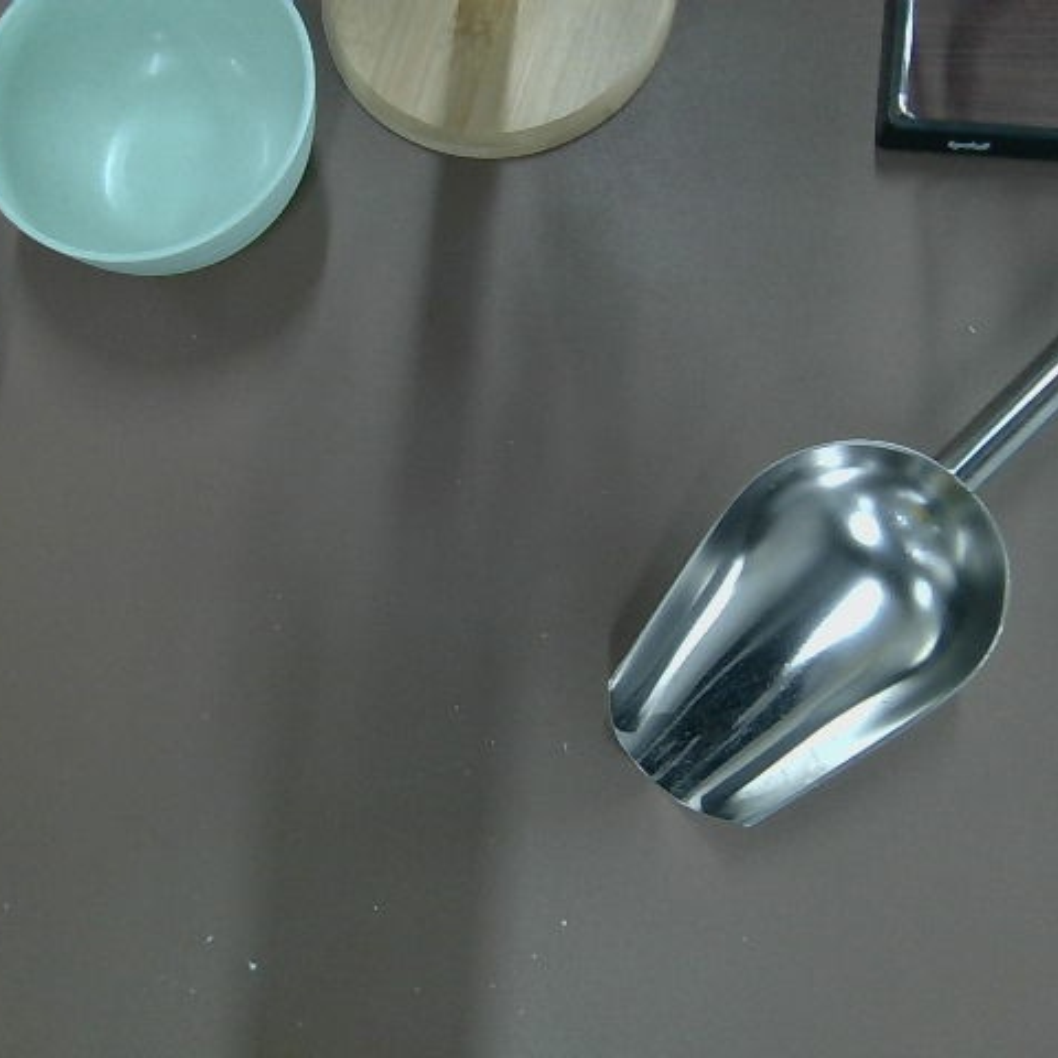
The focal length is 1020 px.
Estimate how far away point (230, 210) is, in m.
0.423
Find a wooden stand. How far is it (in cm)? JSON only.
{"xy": [477, 78], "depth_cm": 42.0}
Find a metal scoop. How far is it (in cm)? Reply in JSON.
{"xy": [836, 607], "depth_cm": 35.9}
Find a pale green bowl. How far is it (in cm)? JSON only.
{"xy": [139, 131], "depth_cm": 43.1}
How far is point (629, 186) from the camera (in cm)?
41.7
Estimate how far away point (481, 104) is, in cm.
41.8
